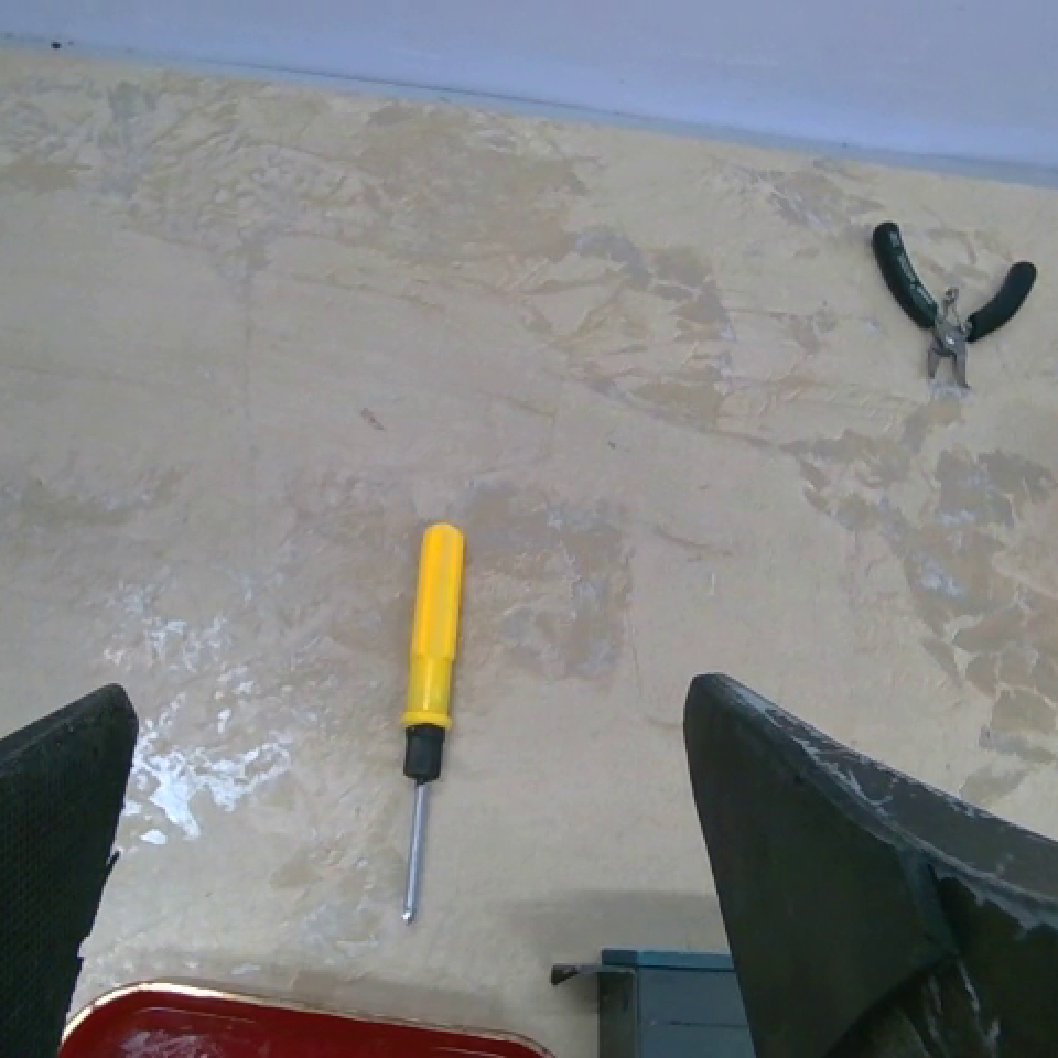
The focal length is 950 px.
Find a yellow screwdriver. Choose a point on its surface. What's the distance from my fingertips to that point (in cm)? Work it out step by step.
Where the fingertips would meet: at (416, 698), depth ≈ 14.8 cm
Yellow screwdriver: at (441, 549), depth ≈ 36.9 cm
Forward = object depth - fingertip depth = 36.9 - 14.8 = 22.1 cm
Right of the fingertips ≈ -0.2 cm
Down from the fingertips ≈ -2.0 cm
Distance = sqrt(forward^2 + right^2 + down^2) = sqrt(22.1^2 + (-0.2)^2 + (-2.0)^2) = 22.2 cm
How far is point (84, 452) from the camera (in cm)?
38.2
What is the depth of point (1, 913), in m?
0.103
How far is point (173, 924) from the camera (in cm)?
31.9
